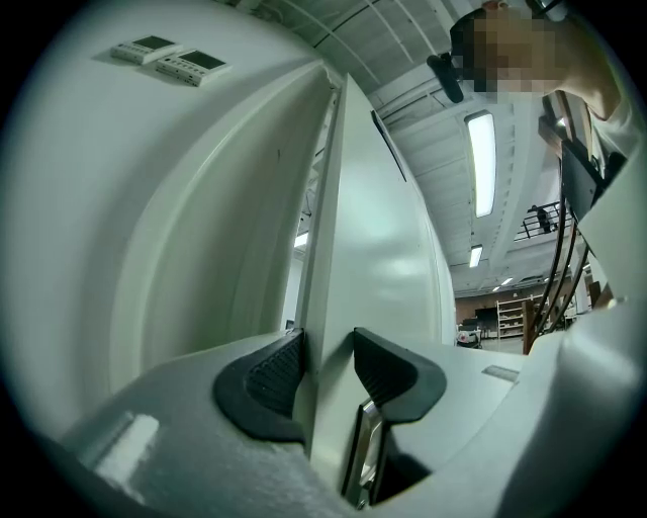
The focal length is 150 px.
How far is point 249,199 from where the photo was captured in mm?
123

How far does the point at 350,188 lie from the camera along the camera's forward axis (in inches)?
5.04

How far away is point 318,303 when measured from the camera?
0.09m

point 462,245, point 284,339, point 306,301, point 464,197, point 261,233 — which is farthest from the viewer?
point 462,245

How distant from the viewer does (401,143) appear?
103.6 centimetres

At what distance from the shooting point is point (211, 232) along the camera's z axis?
0.339ft

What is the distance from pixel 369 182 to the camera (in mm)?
160

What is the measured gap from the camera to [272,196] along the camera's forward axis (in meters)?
0.13

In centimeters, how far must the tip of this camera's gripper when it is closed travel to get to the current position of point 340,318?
1.7

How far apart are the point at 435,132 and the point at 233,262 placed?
5.088 ft

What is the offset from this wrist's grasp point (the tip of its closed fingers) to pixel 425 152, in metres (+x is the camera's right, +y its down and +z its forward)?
(0.856, -0.961, 0.941)

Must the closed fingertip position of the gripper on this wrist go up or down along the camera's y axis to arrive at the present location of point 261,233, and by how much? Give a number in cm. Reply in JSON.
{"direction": "up", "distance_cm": 7.3}

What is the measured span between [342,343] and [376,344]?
0.03m

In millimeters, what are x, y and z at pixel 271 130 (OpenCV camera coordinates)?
(-62, -140, 136)

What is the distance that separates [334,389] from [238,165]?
0.19 m

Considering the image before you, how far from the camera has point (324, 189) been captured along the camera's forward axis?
11.5 centimetres

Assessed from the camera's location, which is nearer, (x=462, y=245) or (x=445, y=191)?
(x=445, y=191)

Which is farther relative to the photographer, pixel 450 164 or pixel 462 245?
pixel 462 245

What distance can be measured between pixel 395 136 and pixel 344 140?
4.343 feet

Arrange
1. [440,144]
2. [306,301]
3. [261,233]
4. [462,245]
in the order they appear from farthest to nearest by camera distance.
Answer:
[462,245] → [440,144] → [261,233] → [306,301]

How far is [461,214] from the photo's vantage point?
5.520 feet

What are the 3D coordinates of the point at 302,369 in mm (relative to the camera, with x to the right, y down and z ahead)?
(-15, 72, 82)

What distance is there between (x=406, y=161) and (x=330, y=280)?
159.5 centimetres

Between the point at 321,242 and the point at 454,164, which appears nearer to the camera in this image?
the point at 321,242

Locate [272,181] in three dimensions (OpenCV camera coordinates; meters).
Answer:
(-0.053, -0.072, 0.135)

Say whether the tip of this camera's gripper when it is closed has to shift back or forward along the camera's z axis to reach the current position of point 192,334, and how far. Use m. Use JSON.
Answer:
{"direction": "back", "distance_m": 0.026}
